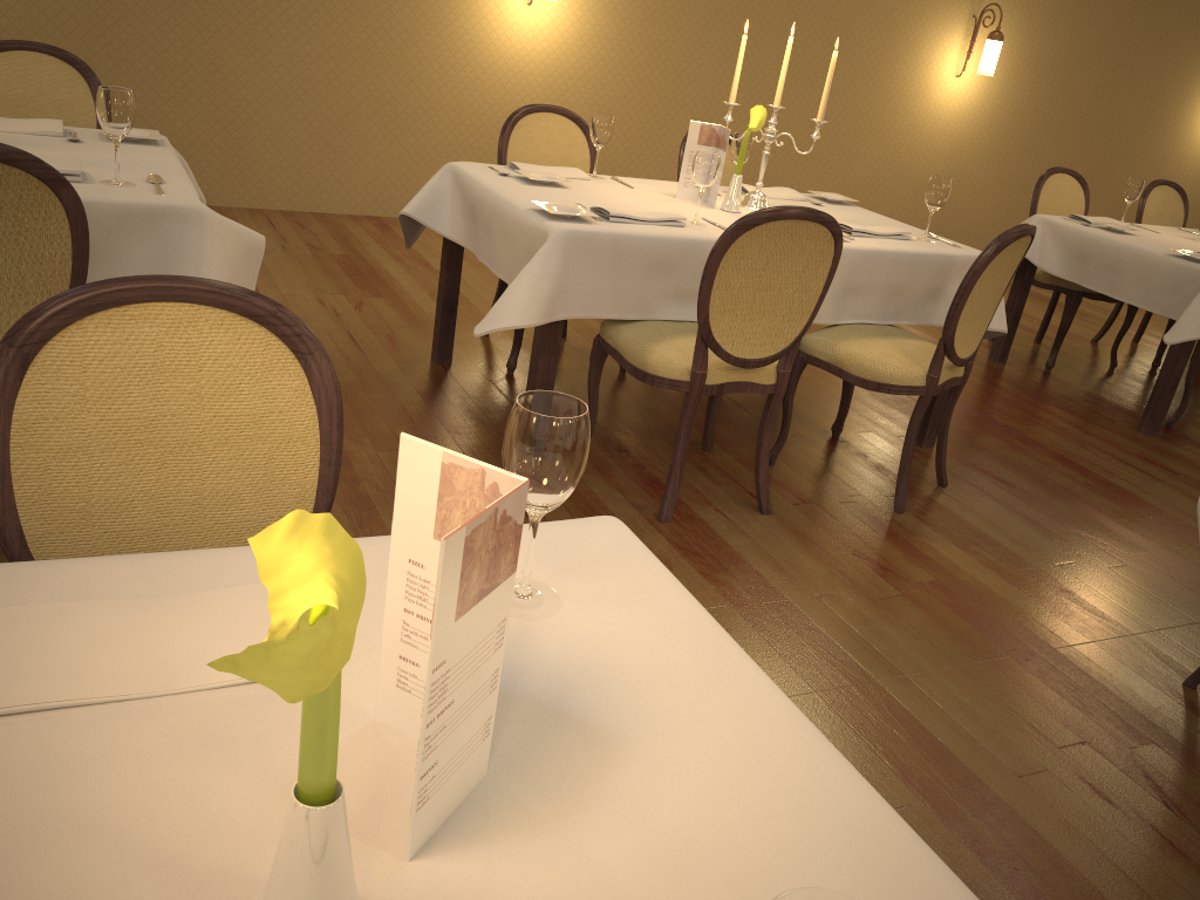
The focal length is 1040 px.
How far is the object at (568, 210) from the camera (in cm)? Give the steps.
Opposite edges: (531, 201), (597, 217)
Actual size: about 20.3 cm
Apparent size = sqrt((597 - 531)^2 + (217 - 201)^2) = 68 px
Depth = focal length * actual size / apparent size = 1040 * 20.3 / 68 = 310.5 cm
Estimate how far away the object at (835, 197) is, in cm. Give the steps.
Opposite edges: (805, 193), (858, 202)
Actual size: about 22.7 cm
Apparent size = sqrt((858 - 805)^2 + (202 - 193)^2) = 54 px
Depth = focal length * actual size / apparent size = 1040 * 22.7 / 54 = 437.2 cm
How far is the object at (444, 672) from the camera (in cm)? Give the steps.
Opposite edges: (452, 450), (409, 859)
Actual size: about 31.6 cm
Apparent size = sqrt((452 - 409)^2 + (859 - 450)^2) = 411 px
Depth = focal length * actual size / apparent size = 1040 * 31.6 / 411 = 80.0 cm
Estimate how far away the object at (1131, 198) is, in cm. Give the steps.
Opposite edges: (1134, 177), (1123, 223)
Actual size: about 23.5 cm
Apparent size = sqrt((1134 - 1123)^2 + (223 - 177)^2) = 47 px
Depth = focal length * actual size / apparent size = 1040 * 23.5 / 47 = 520.0 cm
